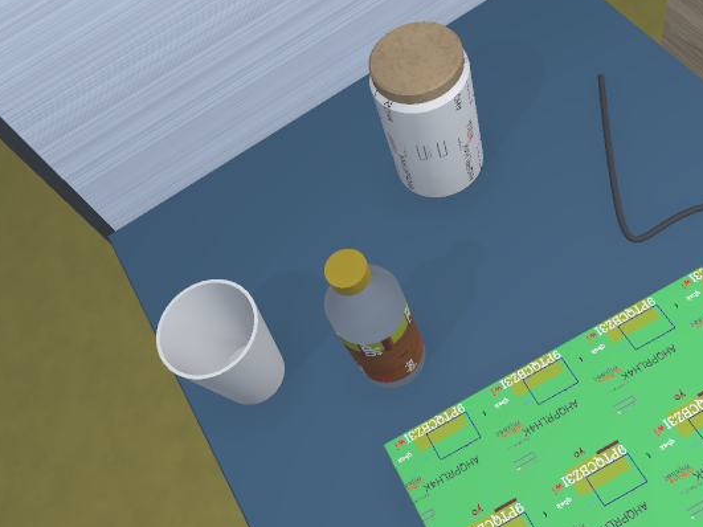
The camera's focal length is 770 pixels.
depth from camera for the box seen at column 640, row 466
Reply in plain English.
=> That's 53.1 centimetres.
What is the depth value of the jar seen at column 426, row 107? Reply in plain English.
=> I'd estimate 61.6 centimetres.
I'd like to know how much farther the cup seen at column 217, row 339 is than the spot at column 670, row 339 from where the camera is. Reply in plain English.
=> About 11.2 centimetres further away.
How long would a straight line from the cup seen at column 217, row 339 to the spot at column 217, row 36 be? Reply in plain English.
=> Roughly 32.4 centimetres in a straight line.
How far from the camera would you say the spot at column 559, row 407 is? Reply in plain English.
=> Estimated at 56.3 centimetres.
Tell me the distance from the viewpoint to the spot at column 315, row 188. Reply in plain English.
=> The spot at column 315, row 188 sits about 77.3 centimetres away.
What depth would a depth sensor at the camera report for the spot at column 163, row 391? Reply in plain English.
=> Depth: 174.5 centimetres.
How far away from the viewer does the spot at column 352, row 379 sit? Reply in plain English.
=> 66.8 centimetres from the camera.
